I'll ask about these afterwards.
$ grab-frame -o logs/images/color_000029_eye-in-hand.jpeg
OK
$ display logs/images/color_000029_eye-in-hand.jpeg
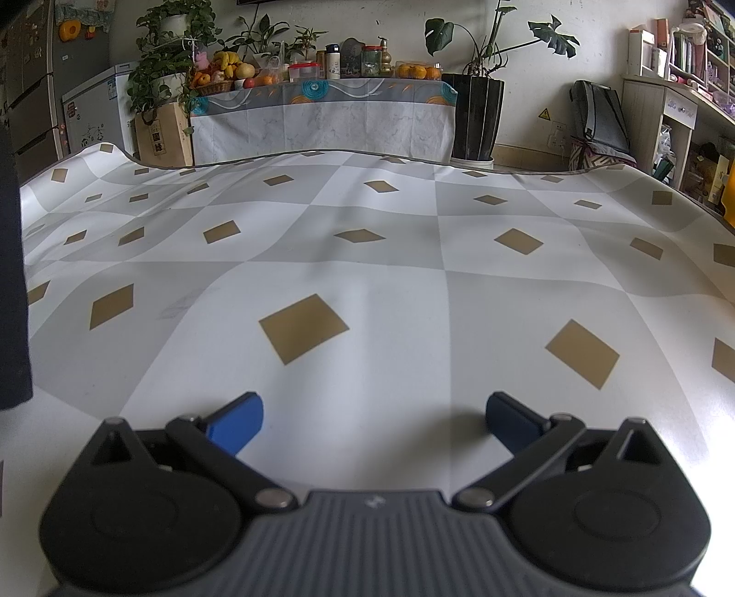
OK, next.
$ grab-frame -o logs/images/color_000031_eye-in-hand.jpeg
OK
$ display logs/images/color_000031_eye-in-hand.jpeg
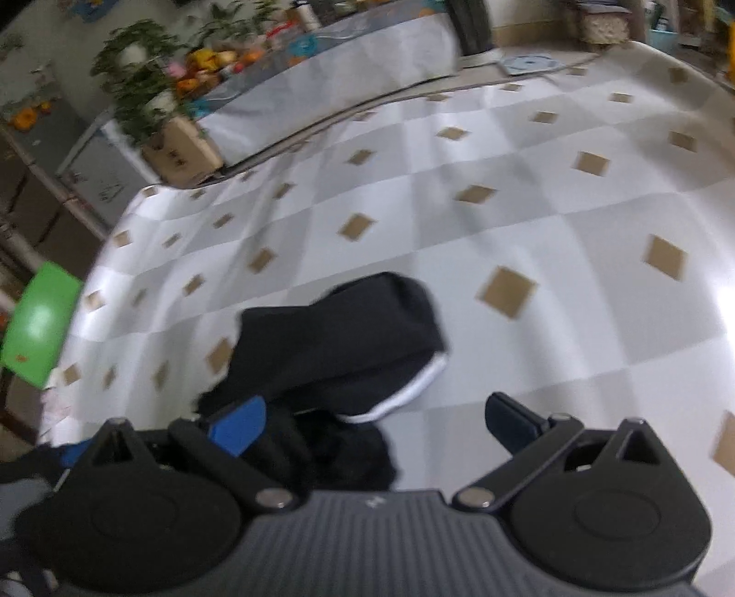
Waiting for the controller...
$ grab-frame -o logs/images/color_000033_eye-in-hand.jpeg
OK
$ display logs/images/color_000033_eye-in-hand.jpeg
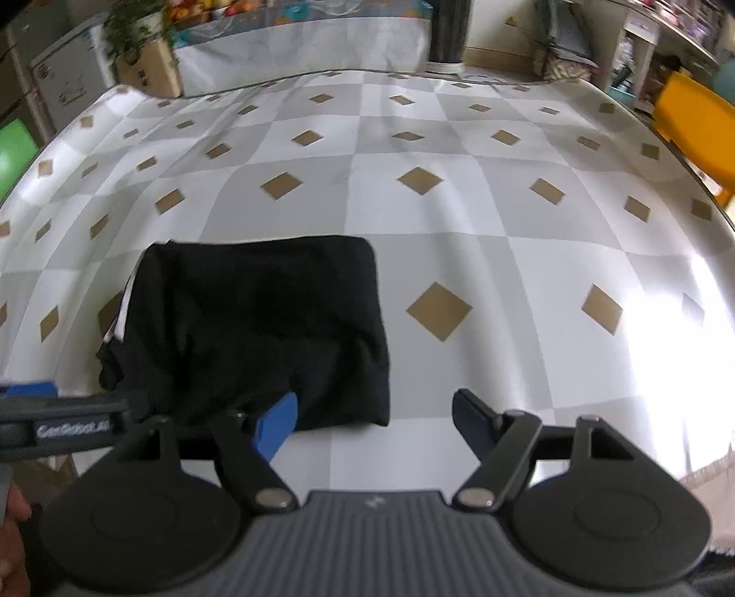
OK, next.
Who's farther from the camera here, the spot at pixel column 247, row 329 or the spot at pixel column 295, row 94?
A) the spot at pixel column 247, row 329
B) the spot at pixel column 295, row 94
B)

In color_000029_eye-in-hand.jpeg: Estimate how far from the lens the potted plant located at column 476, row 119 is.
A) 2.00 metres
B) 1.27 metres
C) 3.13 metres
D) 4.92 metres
B)

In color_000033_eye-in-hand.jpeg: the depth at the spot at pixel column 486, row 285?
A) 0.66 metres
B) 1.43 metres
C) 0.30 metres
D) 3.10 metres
C)

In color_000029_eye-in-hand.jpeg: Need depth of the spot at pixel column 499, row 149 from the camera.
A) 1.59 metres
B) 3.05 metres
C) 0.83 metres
A)

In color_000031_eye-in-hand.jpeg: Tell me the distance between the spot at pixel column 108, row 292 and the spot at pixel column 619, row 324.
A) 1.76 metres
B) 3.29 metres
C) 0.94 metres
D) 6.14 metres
C)

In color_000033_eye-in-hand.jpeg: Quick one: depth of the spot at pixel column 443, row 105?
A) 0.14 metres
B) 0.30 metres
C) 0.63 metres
C)

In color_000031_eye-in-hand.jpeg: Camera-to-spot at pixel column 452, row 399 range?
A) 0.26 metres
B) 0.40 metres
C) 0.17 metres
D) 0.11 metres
A)

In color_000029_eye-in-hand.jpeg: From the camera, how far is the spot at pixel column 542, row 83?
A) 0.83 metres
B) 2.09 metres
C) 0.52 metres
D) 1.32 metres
D)

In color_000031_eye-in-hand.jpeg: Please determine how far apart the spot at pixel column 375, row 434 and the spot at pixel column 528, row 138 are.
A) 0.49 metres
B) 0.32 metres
A)

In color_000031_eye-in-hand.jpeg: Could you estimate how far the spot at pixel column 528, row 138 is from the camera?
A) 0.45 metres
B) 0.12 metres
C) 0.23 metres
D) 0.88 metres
A)

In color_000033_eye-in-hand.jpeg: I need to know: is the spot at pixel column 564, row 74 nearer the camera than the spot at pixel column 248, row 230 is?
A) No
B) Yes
A)

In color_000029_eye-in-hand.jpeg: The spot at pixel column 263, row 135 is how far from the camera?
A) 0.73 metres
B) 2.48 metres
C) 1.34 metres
C)

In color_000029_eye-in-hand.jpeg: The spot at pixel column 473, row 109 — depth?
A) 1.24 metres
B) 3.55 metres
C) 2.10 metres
A)

